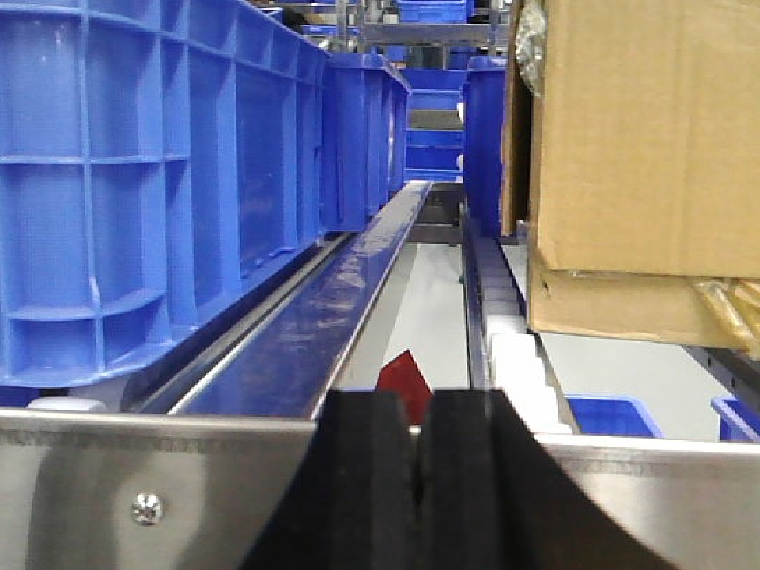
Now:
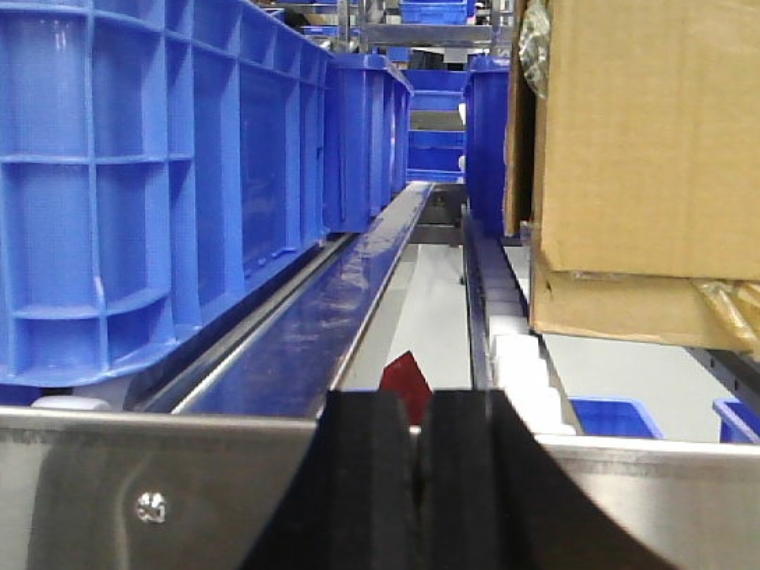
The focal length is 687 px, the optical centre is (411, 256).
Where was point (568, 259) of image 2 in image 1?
[564, 258]
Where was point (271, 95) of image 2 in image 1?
[268, 95]
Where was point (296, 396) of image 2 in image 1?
[292, 396]
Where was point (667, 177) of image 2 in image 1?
[663, 176]
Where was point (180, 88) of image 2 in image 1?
[176, 88]
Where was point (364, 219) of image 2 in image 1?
[362, 218]
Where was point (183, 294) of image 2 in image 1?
[179, 295]
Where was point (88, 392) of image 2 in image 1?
[84, 393]
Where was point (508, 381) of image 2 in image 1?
[505, 380]
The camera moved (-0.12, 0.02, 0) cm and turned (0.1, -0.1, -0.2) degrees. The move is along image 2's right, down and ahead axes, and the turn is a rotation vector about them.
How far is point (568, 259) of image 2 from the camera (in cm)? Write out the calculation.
Match in image 1: (564, 258)
Lens distortion: small
With the camera's turn undone = (564, 258) rotated by (-0.1, 0.1, 0.2) degrees = (565, 260)
Parallax in x = 565 - 568 = -3 px, too small to triangulate
Depth by eye ~ 33.1 cm
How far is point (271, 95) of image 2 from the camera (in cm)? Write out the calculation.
Match in image 1: (268, 95)
Lens distortion: small
With the camera's turn undone = (268, 95) rotated by (-0.1, 0.1, 0.2) degrees = (270, 96)
Parallax in x = 270 - 271 = -1 px, too small to triangulate
Depth by eye ~ 43.6 cm
